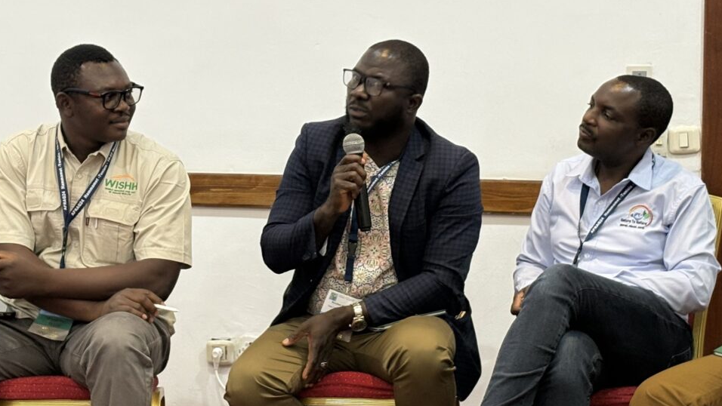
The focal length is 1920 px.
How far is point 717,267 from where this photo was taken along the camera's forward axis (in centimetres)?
599

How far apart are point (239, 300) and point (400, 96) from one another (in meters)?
2.21

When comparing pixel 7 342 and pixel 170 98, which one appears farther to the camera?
pixel 170 98

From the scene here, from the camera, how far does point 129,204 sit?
20.3 ft

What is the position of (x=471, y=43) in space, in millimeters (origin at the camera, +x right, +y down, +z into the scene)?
(435, -628, 7557)

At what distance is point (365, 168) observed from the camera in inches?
241

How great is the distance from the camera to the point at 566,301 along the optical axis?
542cm

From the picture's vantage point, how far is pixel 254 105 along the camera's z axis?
7.94 metres

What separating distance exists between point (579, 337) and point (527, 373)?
34cm

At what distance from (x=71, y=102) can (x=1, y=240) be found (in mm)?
513

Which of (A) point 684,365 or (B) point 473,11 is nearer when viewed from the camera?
(A) point 684,365

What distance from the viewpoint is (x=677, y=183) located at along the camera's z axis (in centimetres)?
612

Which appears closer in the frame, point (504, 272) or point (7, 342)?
point (7, 342)

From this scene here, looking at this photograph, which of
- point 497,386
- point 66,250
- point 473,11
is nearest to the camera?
point 497,386

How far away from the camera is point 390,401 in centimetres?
578

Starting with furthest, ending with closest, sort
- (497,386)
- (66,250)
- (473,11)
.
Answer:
(473,11)
(66,250)
(497,386)

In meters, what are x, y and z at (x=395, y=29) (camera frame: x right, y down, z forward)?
(0.14, -0.69, 7.68)

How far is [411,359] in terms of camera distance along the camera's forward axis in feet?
18.2

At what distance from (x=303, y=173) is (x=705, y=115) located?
5.74 ft

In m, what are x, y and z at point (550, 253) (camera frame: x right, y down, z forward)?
(0.64, 0.17, 6.50)

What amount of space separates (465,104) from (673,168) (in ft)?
4.94

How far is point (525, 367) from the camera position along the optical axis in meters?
5.26

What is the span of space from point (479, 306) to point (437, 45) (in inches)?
42.2
